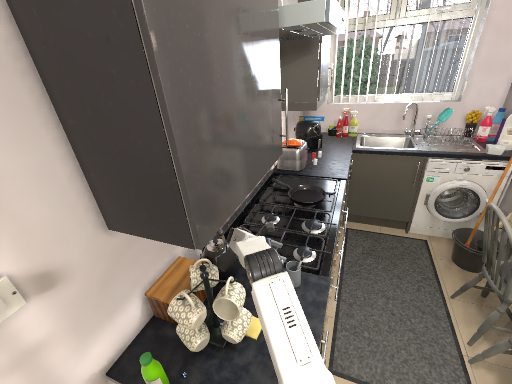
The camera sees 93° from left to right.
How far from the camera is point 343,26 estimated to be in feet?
4.446

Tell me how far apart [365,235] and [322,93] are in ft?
5.048

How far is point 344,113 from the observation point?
2.749 m

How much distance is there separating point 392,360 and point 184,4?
2052mm

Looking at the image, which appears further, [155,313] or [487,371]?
[487,371]

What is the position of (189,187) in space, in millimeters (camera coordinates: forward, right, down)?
(536, -146, -10)

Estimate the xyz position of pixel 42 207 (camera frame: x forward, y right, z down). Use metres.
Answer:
(0.567, -0.496, 0.036)

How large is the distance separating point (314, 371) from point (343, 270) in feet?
6.460

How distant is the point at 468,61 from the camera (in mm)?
2310

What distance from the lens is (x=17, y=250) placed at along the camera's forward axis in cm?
53.3

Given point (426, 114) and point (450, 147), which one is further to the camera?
point (426, 114)

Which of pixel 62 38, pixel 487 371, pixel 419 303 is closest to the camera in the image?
pixel 62 38

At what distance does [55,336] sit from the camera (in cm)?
62.5

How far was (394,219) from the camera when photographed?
2584 mm

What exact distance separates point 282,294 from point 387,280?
6.555ft

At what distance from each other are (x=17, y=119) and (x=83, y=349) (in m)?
0.631

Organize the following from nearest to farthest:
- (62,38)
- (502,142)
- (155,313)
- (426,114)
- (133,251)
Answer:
(62,38)
(133,251)
(155,313)
(502,142)
(426,114)

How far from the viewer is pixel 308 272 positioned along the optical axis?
1098mm

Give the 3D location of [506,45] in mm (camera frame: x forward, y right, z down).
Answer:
(2113, 2167, -1267)

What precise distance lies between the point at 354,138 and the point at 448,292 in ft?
5.409

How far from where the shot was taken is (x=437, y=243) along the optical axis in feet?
8.016

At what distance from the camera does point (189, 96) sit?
50.3 cm

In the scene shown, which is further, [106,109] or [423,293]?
[423,293]
